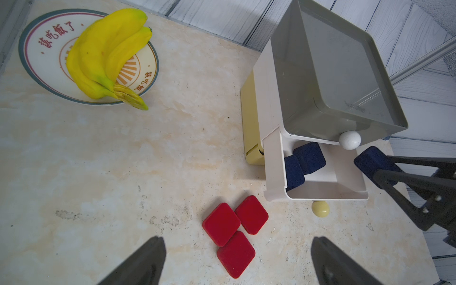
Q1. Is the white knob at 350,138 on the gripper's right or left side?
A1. Right

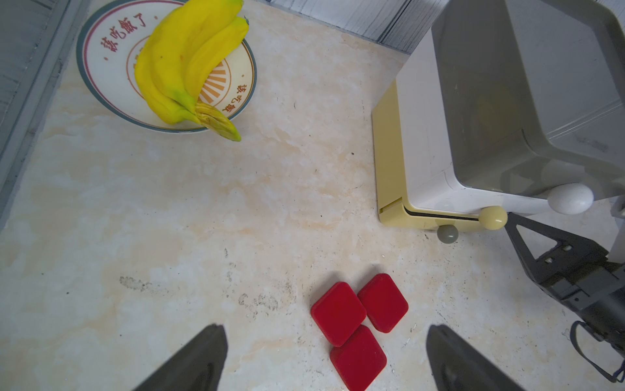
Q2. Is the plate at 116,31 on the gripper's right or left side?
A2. Left

